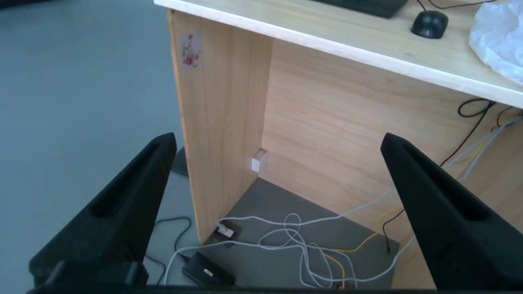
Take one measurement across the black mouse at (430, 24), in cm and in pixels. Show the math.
Real size ≈ 5.0 cm
Endpoints: (416, 18), (444, 30)
Apparent size = sqrt((444 - 416)^2 + (30 - 18)^2) = 30 px
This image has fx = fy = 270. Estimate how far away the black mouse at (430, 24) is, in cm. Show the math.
Distance from the camera = focal length * real size / apparent size = 270 * 5.0 / 30 = 45.0 cm
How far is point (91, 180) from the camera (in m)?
1.418
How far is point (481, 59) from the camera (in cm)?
39.4
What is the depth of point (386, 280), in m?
1.053
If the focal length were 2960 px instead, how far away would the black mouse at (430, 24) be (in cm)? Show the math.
Distance from the camera = focal length * real size / apparent size = 2960 * 5.0 / 30 = 493.3 cm
